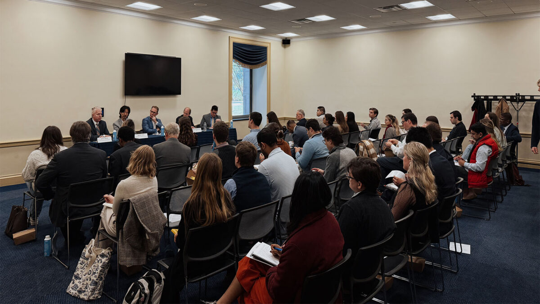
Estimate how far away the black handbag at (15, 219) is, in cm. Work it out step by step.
Edges: (21, 205), (11, 238)
Physical size: about 39.7 cm
Apparent size = sqrt((21 - 11)^2 + (238 - 205)^2) = 34 px
Focal length: about 370 px
Distance from the camera = focal length * physical size / apparent size = 370 * 39.7 / 34 = 432.0 cm
